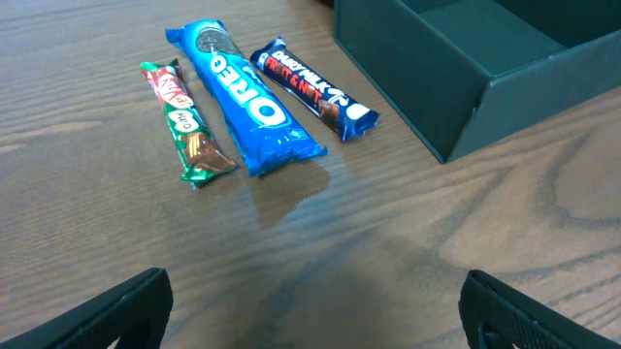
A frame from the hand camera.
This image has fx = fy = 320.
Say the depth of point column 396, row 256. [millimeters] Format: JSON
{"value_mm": 201}

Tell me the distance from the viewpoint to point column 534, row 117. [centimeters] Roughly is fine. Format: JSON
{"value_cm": 24}

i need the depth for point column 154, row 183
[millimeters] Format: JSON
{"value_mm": 236}

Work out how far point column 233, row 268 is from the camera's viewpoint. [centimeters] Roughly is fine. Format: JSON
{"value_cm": 20}

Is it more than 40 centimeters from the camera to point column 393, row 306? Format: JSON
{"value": false}

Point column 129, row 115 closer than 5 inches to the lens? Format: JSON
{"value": false}

